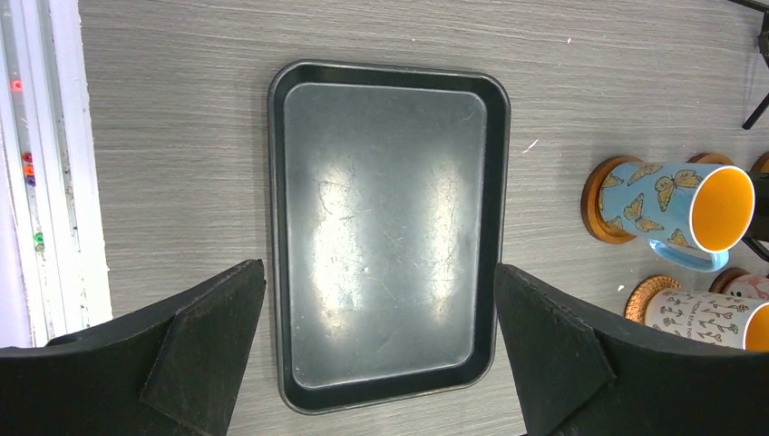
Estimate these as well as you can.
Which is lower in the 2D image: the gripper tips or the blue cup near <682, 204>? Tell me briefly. In the 2D image, the gripper tips appear lower than the blue cup near <682, 204>.
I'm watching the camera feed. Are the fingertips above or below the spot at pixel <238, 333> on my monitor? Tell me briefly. In the frame, the fingertips are above the spot at pixel <238, 333>.
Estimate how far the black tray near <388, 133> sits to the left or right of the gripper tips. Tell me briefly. Around 7 mm right.
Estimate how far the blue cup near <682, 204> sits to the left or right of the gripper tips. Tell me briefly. Around 286 mm right.
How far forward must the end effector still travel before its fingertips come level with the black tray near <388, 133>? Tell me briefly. 238 mm from the fingertips.
